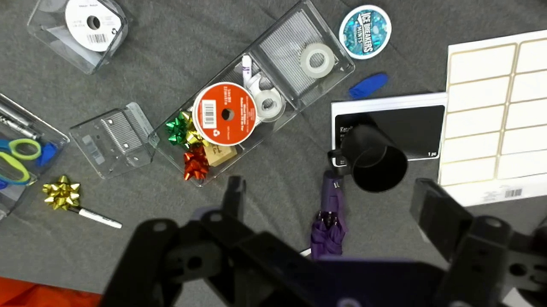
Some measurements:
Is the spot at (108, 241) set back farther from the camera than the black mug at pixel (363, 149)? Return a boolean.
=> true
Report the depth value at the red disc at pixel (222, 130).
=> It's about 0.492m away.
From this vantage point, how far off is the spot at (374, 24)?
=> Around 0.484m.
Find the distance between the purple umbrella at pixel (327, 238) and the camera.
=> 0.653m.
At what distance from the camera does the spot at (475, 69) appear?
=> Depth: 0.534m.
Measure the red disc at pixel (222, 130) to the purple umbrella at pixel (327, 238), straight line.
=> approx 0.330m
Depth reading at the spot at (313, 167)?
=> 0.612m.
